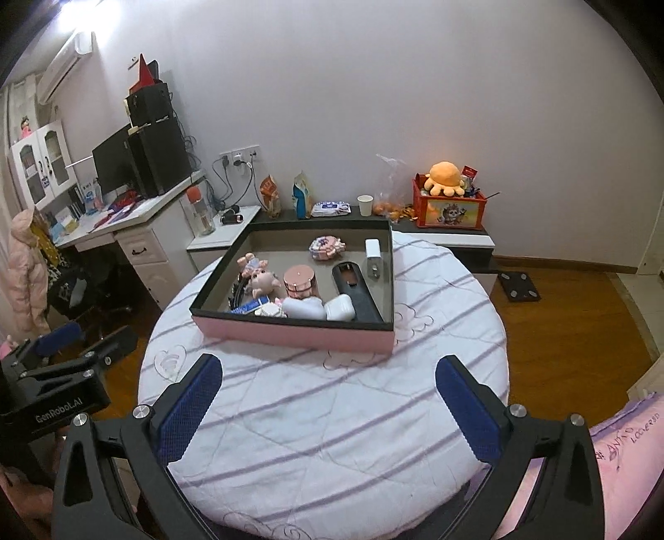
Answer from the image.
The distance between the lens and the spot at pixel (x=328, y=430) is 24.4cm.
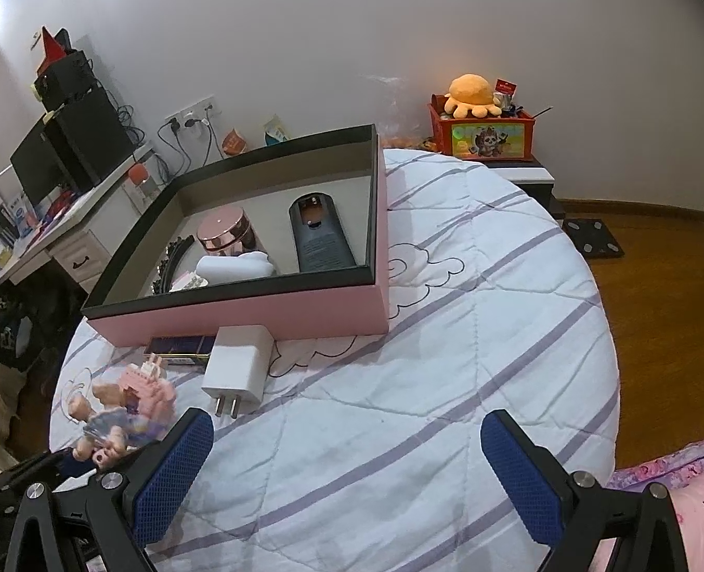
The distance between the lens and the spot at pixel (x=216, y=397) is 19.2cm.
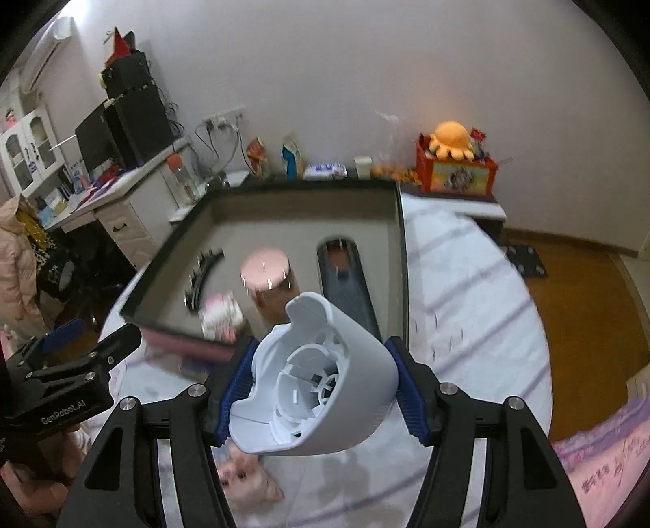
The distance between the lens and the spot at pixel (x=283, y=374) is 8.6cm.
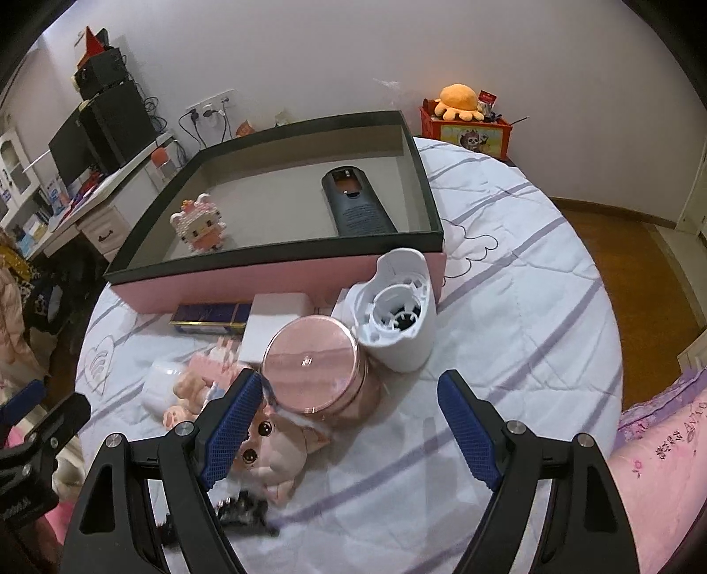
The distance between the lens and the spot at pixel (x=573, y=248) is 17.8cm.
